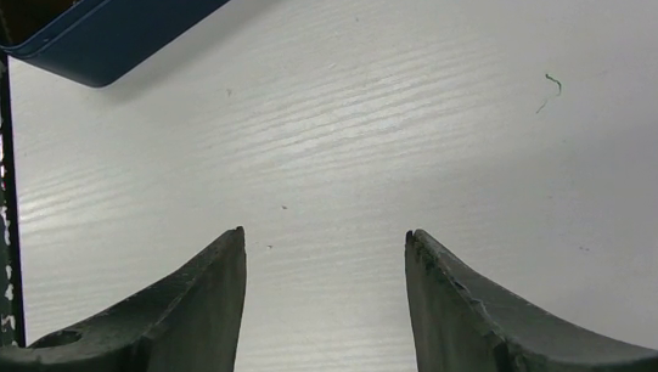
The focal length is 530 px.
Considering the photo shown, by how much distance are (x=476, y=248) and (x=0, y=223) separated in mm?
278

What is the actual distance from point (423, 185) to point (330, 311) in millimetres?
74

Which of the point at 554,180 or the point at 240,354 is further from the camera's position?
the point at 240,354

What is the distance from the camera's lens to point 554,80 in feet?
0.750

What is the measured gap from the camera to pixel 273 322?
25.7 centimetres

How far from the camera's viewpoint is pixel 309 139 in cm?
26.2

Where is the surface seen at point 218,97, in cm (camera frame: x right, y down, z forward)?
(-5.9, -4.7, 28.0)

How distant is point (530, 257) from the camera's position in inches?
8.82

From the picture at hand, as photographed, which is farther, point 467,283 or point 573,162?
point 573,162

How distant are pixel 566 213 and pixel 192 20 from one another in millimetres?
211

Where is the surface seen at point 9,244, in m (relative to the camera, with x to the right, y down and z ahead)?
(-0.192, 0.035, 0.314)

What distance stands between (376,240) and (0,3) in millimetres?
227

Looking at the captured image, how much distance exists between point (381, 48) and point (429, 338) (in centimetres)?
17.6

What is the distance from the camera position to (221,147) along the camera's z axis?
0.907ft

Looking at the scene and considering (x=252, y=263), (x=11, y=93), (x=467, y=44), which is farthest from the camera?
(x=11, y=93)

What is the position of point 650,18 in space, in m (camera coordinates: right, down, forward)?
(0.136, -0.071, 0.219)

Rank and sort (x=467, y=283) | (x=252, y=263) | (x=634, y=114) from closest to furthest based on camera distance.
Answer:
(x=467, y=283), (x=634, y=114), (x=252, y=263)

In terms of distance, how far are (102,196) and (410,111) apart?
0.585 feet

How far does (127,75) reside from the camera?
30.1 centimetres

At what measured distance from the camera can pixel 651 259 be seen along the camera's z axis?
210mm

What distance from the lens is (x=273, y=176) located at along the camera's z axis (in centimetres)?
26.6

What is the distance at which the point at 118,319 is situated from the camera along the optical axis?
0.084m

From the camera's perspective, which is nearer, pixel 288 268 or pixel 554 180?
pixel 554 180
